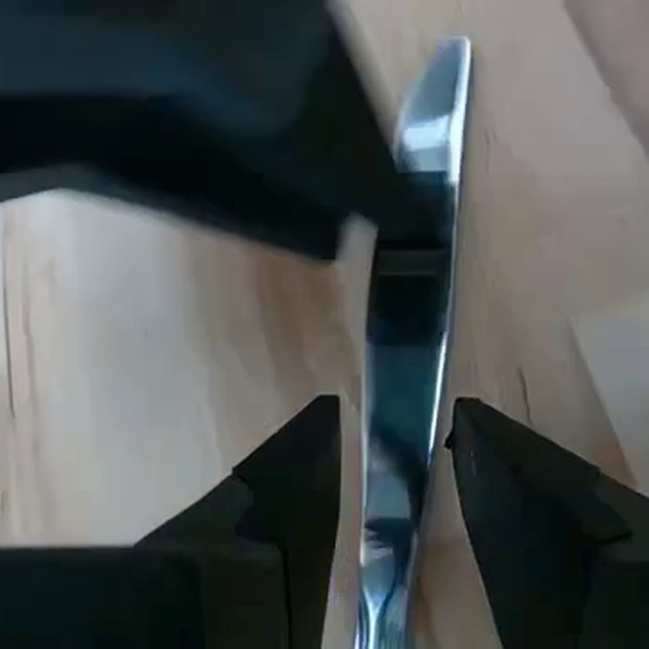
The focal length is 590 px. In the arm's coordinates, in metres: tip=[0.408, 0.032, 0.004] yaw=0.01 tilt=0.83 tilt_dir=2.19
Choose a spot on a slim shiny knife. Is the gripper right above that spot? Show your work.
Slim shiny knife: at (411, 276)
Where the gripper would land: (427, 432)
Error right in the image ≈ -0.001 m
Error up in the image ≈ 0.032 m
Image right, in the arm's axes = (cos(yaw), sin(yaw)) = (cos(0.01), sin(0.01)) = (1.000, 0.010)
Image up, in the arm's axes = (-sin(yaw), cos(yaw)) = (-0.010, 1.000)
Move = error right × image right + error up × image up = -0.001 × (1.000, 0.010) + 0.032 × (-0.010, 1.000) = (-0.001, 0.032) m
New position = tip + move = (0.408, 0.032) + (-0.001, 0.032) = (0.407, 0.064) m
Length of the move = √((-0.001)² + 0.032²) = 0.032 m
Lined up (within 0.02 m)? 0.032 ≥ 0.02, so no
